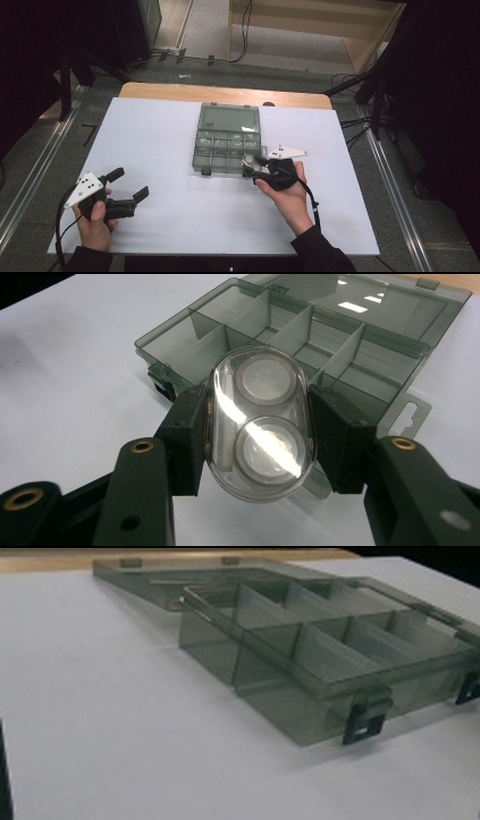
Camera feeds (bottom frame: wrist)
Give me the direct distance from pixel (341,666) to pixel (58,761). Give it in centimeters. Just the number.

16.8

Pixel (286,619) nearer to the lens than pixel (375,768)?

No.

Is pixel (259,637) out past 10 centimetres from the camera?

Yes.

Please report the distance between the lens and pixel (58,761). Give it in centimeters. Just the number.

21.0

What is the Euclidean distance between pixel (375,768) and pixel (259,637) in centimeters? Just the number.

9.4

